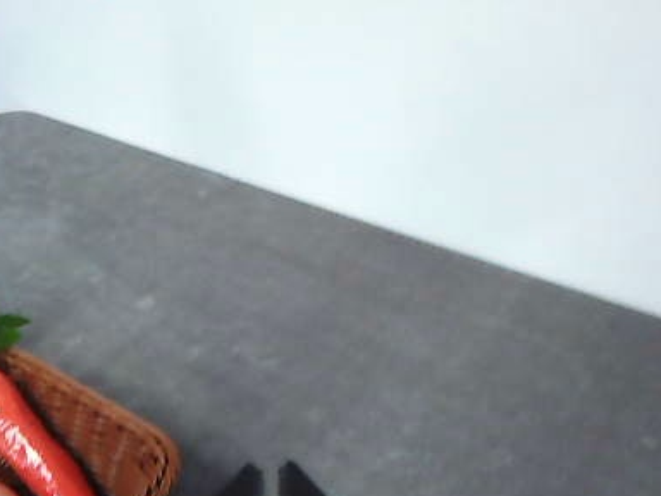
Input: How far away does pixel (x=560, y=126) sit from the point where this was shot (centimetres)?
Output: 60.9
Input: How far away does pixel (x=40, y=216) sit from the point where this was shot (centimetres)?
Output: 78.0
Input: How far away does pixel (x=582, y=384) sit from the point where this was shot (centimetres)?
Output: 57.6
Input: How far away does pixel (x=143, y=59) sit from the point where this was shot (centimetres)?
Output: 82.0
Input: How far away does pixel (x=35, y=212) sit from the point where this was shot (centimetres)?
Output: 78.4
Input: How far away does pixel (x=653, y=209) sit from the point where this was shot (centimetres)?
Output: 60.1
